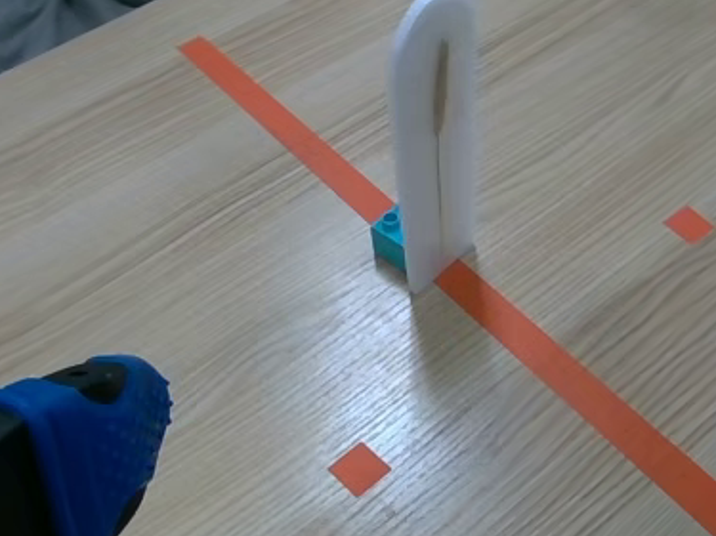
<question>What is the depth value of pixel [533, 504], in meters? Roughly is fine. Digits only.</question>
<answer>0.30</answer>
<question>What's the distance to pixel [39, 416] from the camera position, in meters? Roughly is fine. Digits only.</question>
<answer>0.09</answer>
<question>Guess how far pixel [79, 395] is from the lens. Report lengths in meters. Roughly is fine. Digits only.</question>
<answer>0.09</answer>
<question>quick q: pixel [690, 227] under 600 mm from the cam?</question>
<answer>Yep.</answer>
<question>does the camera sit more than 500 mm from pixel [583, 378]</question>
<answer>Nope.</answer>
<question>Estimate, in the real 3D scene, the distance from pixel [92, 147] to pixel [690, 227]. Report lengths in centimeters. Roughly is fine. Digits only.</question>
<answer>35</answer>
